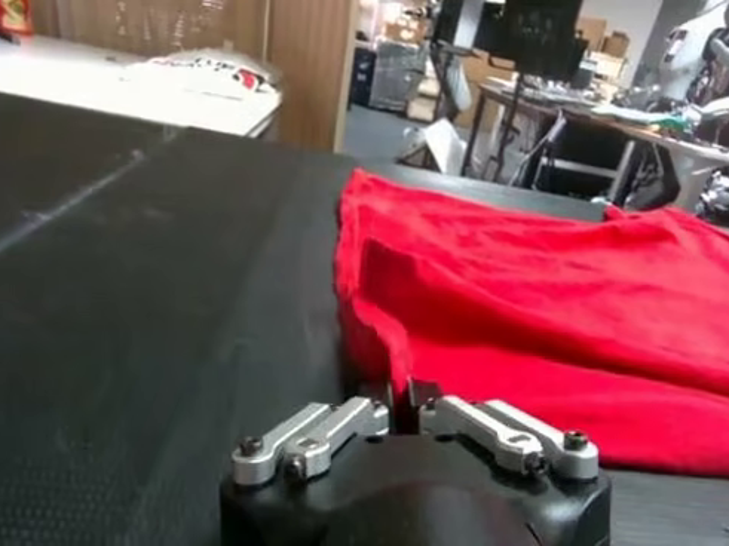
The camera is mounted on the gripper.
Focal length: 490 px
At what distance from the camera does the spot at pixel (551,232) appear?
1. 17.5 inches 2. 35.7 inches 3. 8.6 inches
1
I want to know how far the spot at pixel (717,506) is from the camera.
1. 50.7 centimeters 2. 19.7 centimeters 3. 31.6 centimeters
2
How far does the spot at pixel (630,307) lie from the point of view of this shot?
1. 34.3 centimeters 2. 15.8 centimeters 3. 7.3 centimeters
1
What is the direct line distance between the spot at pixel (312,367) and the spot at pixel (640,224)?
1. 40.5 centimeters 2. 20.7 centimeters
1
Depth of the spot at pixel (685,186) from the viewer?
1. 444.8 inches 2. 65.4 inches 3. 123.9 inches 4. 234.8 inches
2
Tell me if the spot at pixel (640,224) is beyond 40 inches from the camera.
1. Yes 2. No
2
